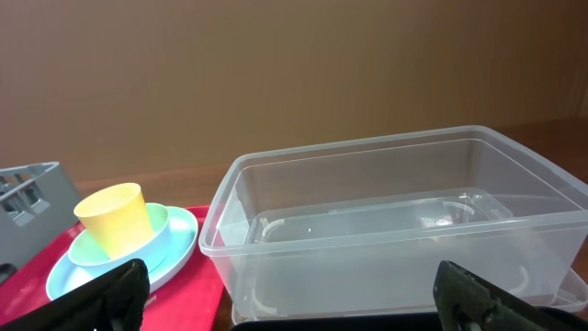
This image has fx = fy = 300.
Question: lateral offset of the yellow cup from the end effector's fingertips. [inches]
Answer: left 8.0 inches

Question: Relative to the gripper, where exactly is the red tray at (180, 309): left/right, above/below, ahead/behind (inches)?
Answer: left 4.6 inches, down 7.6 inches, forward 5.7 inches

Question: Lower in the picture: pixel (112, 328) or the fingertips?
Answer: pixel (112, 328)

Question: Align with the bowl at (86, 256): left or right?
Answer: left

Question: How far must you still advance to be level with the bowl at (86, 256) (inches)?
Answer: 7.9 inches

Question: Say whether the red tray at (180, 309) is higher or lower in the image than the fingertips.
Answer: lower

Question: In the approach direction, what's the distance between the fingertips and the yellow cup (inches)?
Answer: 8.2 inches

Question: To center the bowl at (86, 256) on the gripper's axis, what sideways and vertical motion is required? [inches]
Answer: left 9.6 inches, down 6.8 inches

